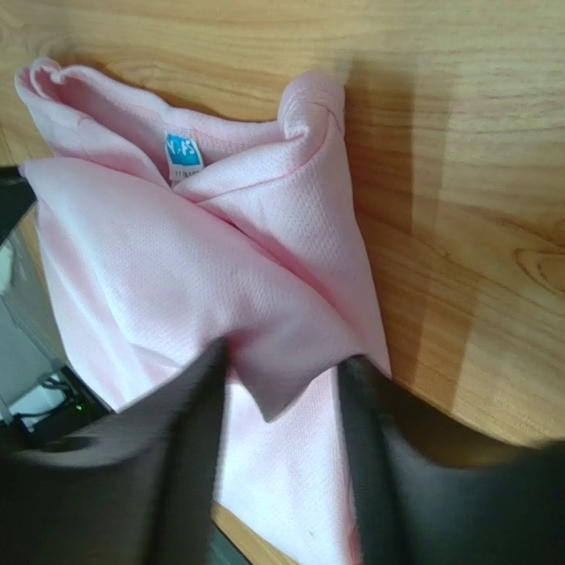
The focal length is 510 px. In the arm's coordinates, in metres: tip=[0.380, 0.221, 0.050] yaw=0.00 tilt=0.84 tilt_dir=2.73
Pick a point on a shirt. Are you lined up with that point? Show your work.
Shirt: at (192, 259)
Going straight down, the gripper lands at: (285, 339)
Offset right in the picture ~ -0.029 m
Offset up in the picture ~ 0.020 m
Picture right, in the arm's axes = (cos(yaw), sin(yaw)) = (cos(0.00), sin(0.00)) = (1.000, 0.000)
Picture up, in the arm's axes = (-sin(yaw), cos(yaw)) = (0.000, 1.000)
Move = offset right * picture right + offset up * picture up = -0.029 * (1.000, 0.000) + 0.020 * (0.000, 1.000) = (-0.029, 0.020) m
Goal = tip + move = (0.380, 0.221) + (-0.029, 0.020) = (0.351, 0.241) m
Length of the move = sqrt((-0.029)**2 + 0.020**2) = 0.035 m
Lined up (within 0.02 m)? 0.035 >= 0.02, so no
